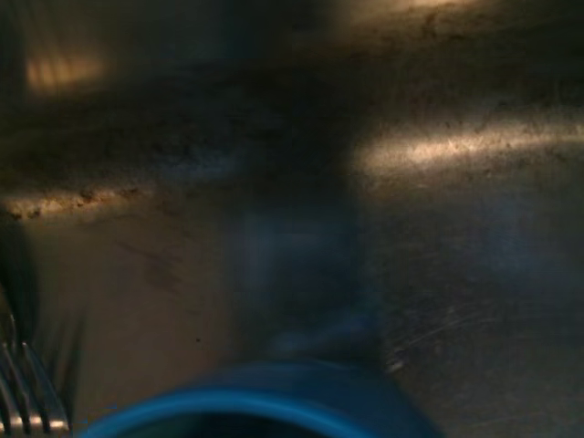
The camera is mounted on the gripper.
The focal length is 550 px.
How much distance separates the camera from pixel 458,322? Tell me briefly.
Approximately 6.8 in.

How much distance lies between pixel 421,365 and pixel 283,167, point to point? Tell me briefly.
The distance is about 3.0 in.

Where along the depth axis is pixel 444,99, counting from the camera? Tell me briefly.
It's 6.6 in away.

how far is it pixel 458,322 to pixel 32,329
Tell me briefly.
Around 5.7 in.

